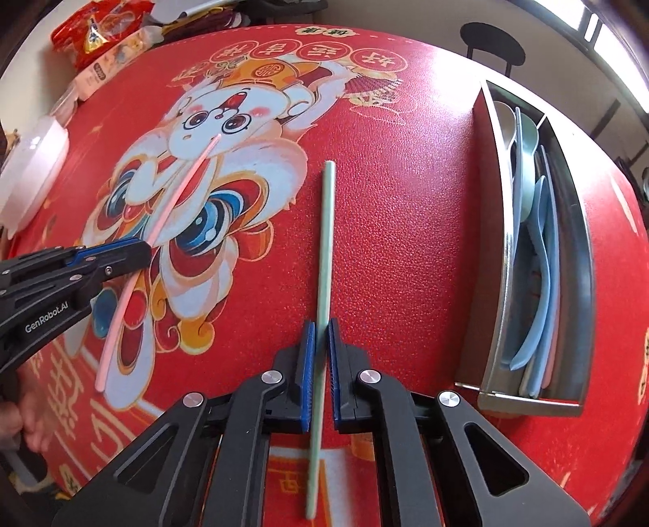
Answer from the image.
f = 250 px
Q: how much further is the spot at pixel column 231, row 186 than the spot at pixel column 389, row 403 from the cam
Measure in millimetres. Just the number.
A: 98
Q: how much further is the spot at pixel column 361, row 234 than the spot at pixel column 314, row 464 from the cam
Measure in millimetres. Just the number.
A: 42
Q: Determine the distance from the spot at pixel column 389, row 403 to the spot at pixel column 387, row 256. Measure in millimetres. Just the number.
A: 92
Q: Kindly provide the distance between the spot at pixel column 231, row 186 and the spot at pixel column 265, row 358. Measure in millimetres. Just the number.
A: 117
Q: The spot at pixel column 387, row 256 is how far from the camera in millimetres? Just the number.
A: 142
